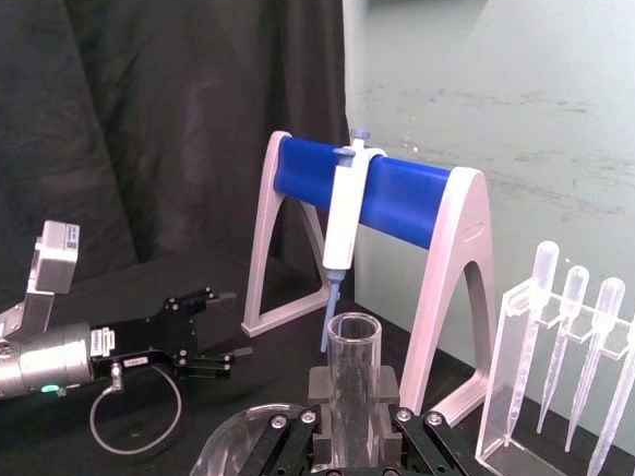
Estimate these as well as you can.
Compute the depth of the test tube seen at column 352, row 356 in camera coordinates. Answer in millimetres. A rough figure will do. Around 135 millimetres.
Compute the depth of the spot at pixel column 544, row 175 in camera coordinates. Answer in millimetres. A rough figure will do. Around 684 millimetres.
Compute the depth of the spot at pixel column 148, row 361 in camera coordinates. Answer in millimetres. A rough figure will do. Around 416 millimetres.
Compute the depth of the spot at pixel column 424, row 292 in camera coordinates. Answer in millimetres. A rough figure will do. Around 366 millimetres.
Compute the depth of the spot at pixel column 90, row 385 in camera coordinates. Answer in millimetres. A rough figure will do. Around 520 millimetres.
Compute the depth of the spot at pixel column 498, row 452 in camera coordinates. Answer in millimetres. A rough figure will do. Around 407 millimetres.
